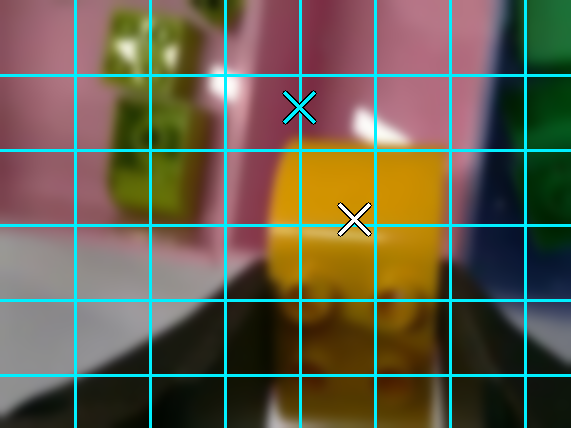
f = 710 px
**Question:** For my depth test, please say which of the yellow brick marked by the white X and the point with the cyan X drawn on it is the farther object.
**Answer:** The point with the cyan X drawn on it is deeper.

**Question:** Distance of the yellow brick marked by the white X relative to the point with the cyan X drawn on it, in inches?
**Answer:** It's about 5.8 in.

